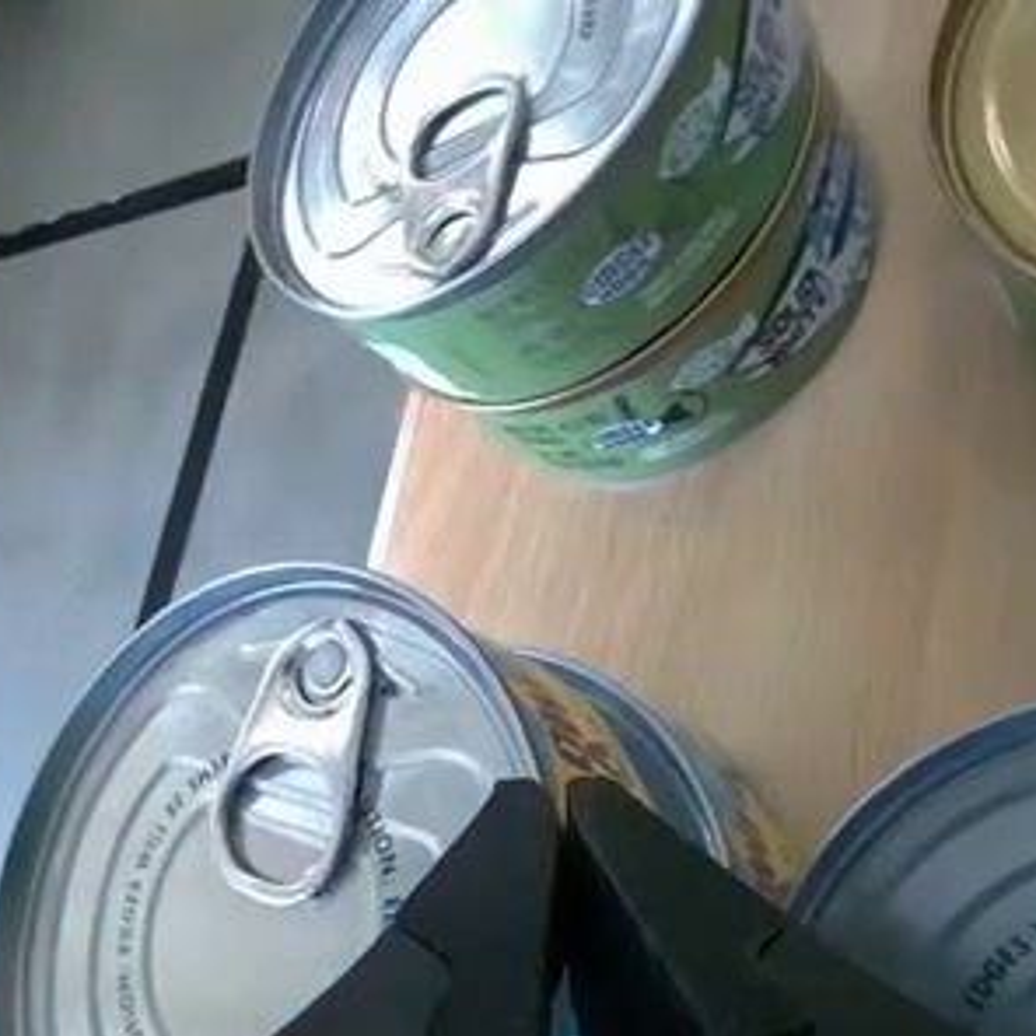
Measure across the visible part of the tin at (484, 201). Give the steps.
Real size ≈ 8.4 cm
Endpoints: (253, 201), (775, 201)
Size in the image = 775 - 253 = 522 px
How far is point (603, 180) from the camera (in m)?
0.145
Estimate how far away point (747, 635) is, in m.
0.178
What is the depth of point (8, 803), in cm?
188.4
